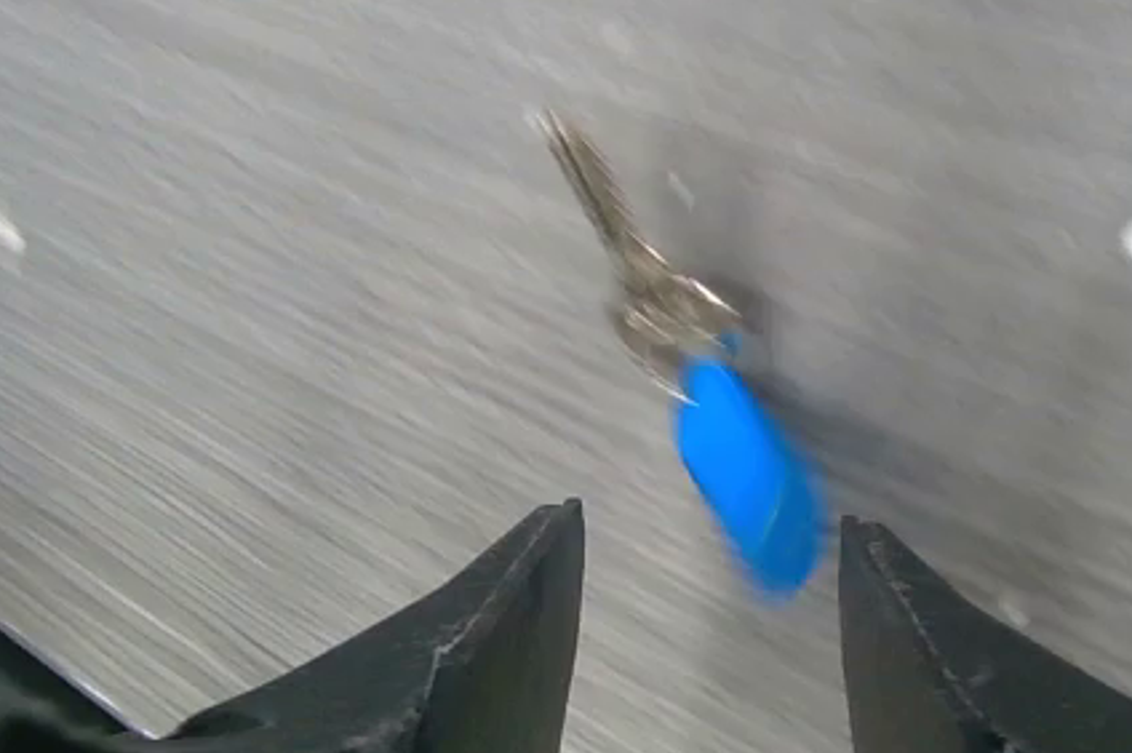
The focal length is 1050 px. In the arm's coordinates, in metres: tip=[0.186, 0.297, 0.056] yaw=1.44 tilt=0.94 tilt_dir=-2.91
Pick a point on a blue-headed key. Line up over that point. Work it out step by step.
Blue-headed key: at (682, 332)
Going straight down, the gripper lands at: (759, 530)
Error right in the picture ~ -0.024 m
Error up in the picture ~ 0.033 m
Picture right, in the arm's axes = (cos(yaw), sin(yaw)) = (cos(1.44), sin(1.44)) = (0.130, 0.991)
Picture up, in the arm's axes = (-sin(yaw), cos(yaw)) = (-0.991, 0.130)
Move = error right * picture right + error up * picture up = -0.024 * (0.130, 0.991) + 0.033 * (-0.991, 0.130) = (-0.036, -0.019) m
New position = tip + move = (0.186, 0.297) + (-0.036, -0.019) = (0.150, 0.278) m
Length of the move = sqrt((-0.036)**2 + (-0.019)**2) = 0.041 m
Lined up before the move (within 0.02 m)? 0.041 >= 0.02, so no
